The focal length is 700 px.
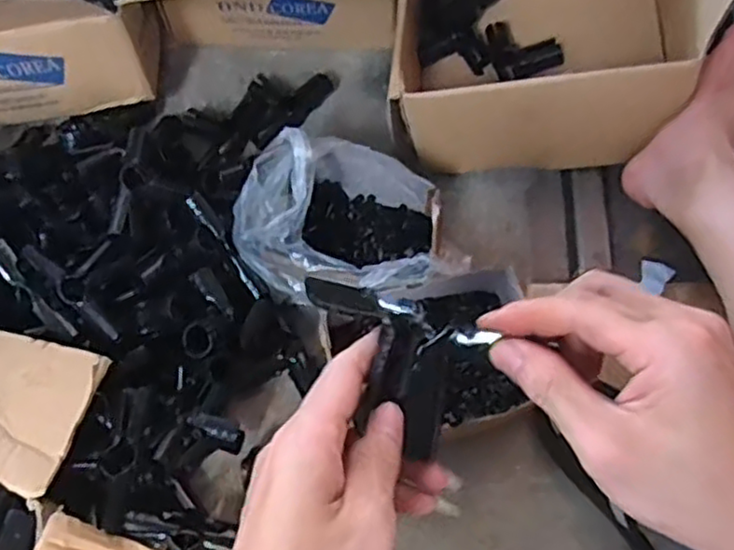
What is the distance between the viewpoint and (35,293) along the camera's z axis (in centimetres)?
70.8

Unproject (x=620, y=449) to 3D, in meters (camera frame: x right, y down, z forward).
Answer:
(0.099, 0.068, 0.274)

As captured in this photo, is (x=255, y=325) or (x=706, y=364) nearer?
(x=706, y=364)

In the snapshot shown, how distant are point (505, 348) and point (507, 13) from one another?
822 mm

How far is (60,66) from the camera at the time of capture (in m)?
0.830

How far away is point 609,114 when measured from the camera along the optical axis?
78.9 cm

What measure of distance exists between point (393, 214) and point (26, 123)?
0.494 m

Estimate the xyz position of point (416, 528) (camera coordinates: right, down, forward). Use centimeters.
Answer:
(5.0, 25.5, 70.4)

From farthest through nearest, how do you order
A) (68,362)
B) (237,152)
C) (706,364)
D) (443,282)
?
(237,152)
(443,282)
(68,362)
(706,364)

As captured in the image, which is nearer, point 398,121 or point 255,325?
point 255,325

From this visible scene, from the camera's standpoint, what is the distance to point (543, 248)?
33.80 inches

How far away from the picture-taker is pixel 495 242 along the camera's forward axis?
2.807 feet

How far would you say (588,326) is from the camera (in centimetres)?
28.7

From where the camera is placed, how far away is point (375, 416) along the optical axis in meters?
0.311

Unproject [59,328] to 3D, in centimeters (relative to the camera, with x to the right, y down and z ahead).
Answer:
(-31.2, 5.4, 70.3)

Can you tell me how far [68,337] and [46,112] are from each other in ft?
1.150

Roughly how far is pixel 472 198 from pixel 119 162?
1.390 feet

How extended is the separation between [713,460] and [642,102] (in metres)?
0.589

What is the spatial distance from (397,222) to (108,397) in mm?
385

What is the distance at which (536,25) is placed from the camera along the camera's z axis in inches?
39.59

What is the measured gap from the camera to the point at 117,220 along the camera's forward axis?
713 millimetres

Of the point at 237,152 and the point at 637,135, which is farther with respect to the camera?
the point at 237,152

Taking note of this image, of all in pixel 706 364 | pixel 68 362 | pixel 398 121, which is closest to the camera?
pixel 706 364
